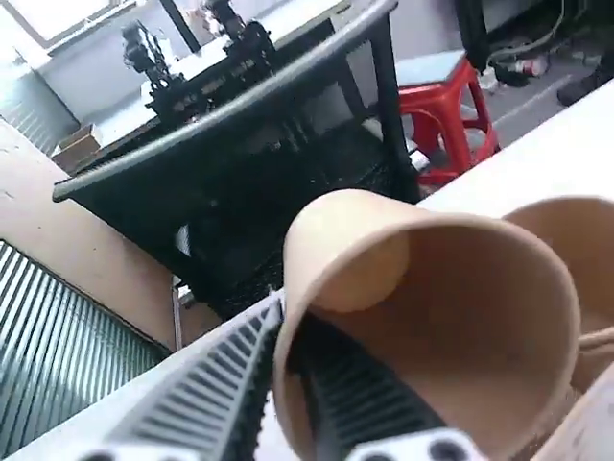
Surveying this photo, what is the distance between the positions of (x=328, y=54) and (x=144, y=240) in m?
0.373

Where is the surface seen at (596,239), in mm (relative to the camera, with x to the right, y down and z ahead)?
(136, 7, 200)

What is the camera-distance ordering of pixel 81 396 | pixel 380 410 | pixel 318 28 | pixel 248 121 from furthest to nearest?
1. pixel 318 28
2. pixel 81 396
3. pixel 248 121
4. pixel 380 410

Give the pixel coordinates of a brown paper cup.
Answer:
[452, 316]

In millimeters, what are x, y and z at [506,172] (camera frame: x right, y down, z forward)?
(203, -51, 427)

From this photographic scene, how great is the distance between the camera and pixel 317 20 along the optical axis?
130.8cm

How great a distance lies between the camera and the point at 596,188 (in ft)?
1.223

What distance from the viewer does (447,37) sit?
2.030m

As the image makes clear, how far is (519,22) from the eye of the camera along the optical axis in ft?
6.364

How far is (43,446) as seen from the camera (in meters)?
0.440

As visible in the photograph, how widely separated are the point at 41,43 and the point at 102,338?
1.340m

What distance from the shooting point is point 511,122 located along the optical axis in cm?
157.2

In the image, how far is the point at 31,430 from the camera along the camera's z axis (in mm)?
754

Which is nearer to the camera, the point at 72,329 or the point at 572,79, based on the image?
the point at 72,329

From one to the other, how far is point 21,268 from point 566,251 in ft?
3.434

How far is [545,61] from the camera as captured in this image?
5.581 ft

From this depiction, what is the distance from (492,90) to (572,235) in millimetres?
1739

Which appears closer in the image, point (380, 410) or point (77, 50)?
point (380, 410)
